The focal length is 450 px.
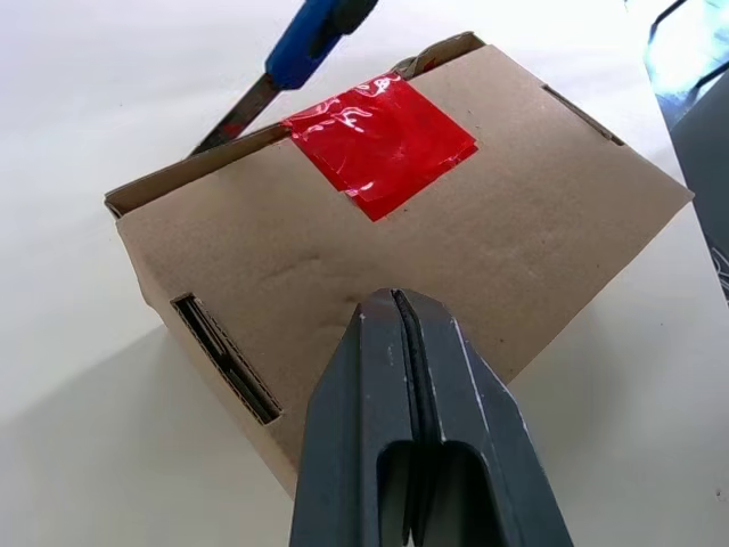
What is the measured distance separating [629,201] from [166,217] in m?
0.130

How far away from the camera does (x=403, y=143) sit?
0.131 metres

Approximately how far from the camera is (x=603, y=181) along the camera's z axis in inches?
5.34

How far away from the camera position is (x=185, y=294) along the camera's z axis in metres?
0.100

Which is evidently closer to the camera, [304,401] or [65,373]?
[304,401]

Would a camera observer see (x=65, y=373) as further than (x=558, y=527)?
Yes

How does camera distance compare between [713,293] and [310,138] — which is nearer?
[310,138]

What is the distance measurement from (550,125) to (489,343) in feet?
0.270

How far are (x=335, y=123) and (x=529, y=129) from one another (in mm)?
62

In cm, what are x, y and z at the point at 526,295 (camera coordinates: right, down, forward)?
(4.1, 0.5, 11.2)

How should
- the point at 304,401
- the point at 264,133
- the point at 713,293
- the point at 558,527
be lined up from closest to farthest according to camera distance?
1. the point at 558,527
2. the point at 304,401
3. the point at 264,133
4. the point at 713,293

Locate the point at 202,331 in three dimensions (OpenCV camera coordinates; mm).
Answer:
(-35, 12, 98)

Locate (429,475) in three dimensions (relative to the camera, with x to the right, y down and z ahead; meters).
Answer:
(0.009, 0.027, 0.060)

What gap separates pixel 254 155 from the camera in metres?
0.122

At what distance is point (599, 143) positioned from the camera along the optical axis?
0.144 m

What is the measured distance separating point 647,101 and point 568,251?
7.68 inches

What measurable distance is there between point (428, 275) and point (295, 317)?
1.35 inches

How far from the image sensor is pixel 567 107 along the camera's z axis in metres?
0.150

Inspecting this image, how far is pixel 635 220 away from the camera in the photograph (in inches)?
5.12

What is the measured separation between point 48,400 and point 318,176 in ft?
0.361

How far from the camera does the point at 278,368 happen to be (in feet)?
0.311

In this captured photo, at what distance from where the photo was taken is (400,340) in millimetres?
78

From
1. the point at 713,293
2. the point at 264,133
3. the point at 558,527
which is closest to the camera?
the point at 558,527
